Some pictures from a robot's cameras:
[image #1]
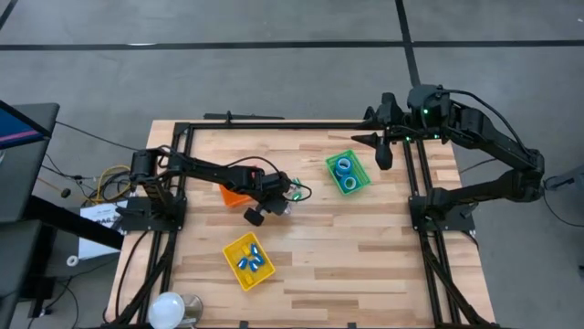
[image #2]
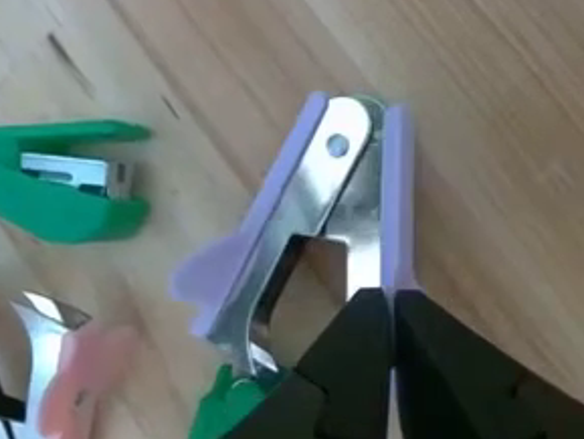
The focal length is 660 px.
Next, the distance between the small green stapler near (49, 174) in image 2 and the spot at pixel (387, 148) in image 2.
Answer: 6.9 centimetres.
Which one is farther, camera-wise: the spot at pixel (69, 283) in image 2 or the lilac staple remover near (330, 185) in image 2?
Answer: The spot at pixel (69, 283) in image 2.
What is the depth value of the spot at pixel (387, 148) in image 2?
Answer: 12.3 centimetres.
